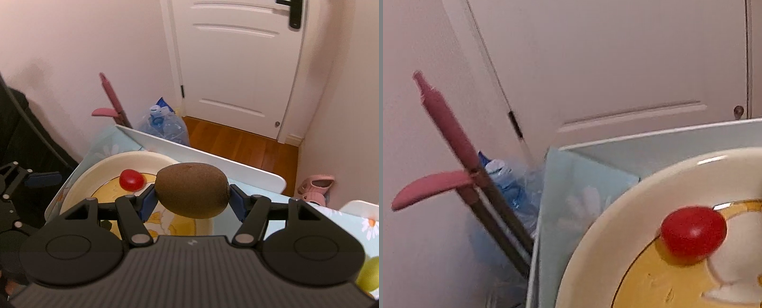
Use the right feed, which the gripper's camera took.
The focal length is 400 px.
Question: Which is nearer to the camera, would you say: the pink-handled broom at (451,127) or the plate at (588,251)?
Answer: The plate

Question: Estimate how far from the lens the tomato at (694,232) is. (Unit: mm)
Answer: 199 millimeters

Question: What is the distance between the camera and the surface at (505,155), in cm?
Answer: 139.4 centimeters

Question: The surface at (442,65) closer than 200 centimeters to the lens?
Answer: Yes

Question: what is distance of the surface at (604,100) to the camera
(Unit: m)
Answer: 1.277 meters

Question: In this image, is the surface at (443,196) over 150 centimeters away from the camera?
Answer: No

